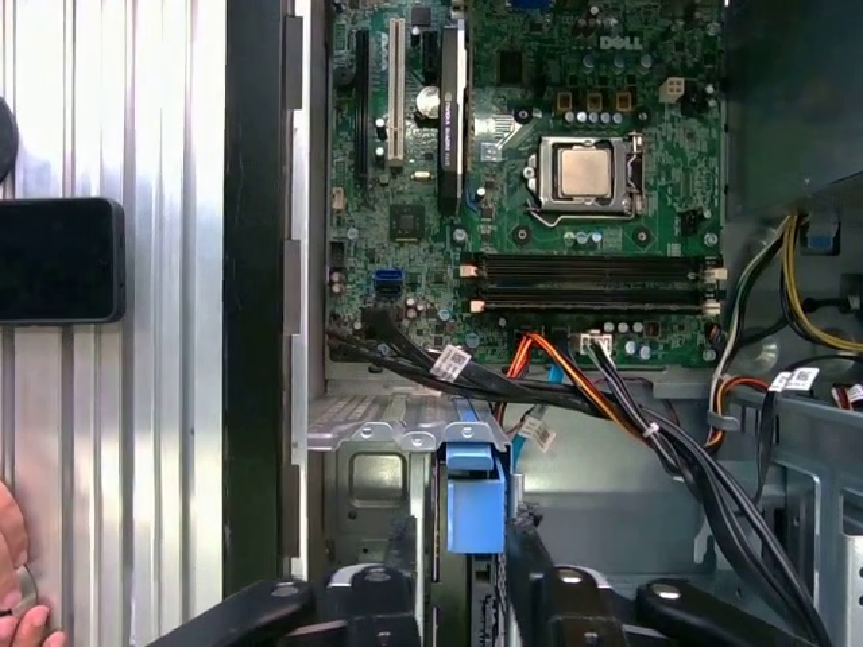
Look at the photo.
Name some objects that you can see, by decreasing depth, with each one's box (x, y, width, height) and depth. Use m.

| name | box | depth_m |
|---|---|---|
| blue plastic latch | [804, 213, 36, 42] | 0.340 |
| black smartphone | [0, 198, 125, 127] | 0.332 |
| green motherboard | [328, 0, 396, 368] | 0.330 |
| silver CPU processor | [525, 133, 118, 95] | 0.325 |
| black cable bundle | [328, 311, 503, 336] | 0.235 |
| blue plastic latch | [446, 457, 60, 97] | 0.192 |
| blue plastic latch | [445, 442, 49, 30] | 0.187 |

